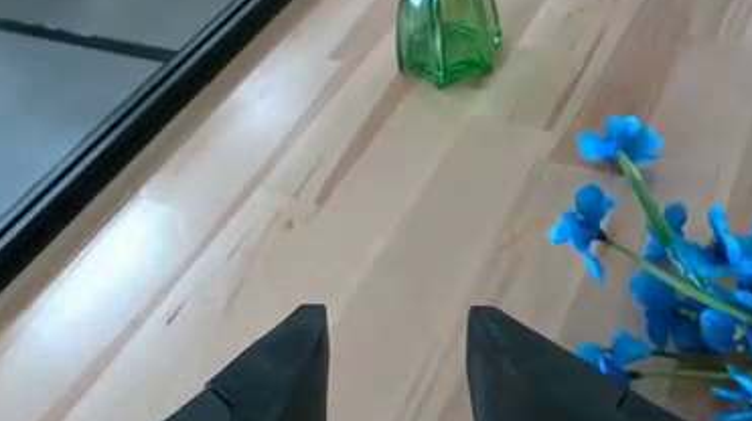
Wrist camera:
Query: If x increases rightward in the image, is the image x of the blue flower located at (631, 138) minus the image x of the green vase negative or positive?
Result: Positive.
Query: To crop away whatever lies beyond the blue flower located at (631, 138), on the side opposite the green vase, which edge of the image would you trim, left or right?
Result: Right.
